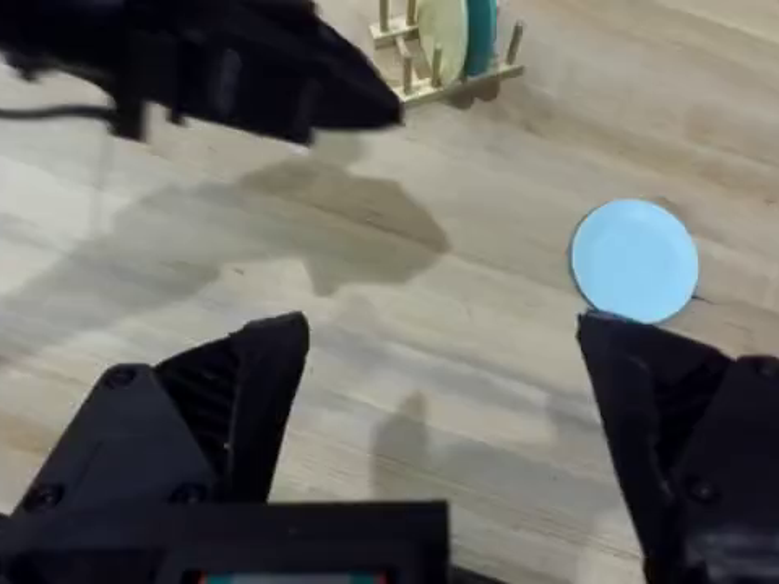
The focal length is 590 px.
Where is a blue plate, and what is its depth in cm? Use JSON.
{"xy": [636, 258], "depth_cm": 53.2}
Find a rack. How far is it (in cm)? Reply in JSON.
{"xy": [464, 81], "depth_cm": 54.7}
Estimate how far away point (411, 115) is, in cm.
55.5
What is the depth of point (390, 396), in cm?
49.8
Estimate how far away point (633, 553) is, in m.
0.484
